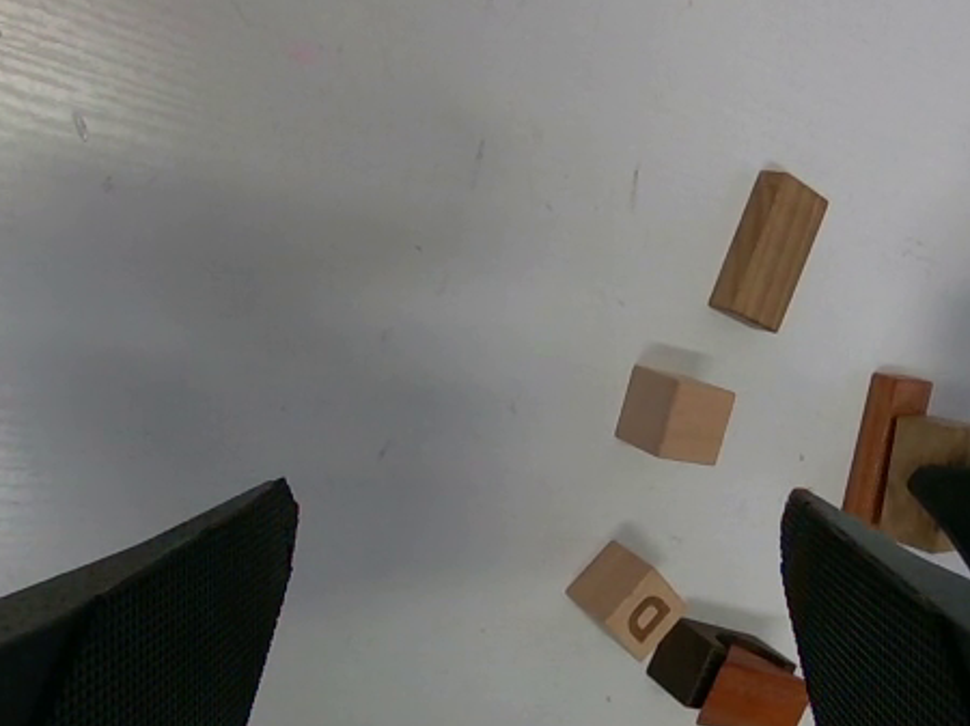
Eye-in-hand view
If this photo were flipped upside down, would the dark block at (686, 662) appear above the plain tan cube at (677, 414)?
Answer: yes
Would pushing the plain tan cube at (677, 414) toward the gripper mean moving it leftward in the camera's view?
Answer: yes
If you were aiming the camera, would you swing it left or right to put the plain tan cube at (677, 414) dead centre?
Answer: right
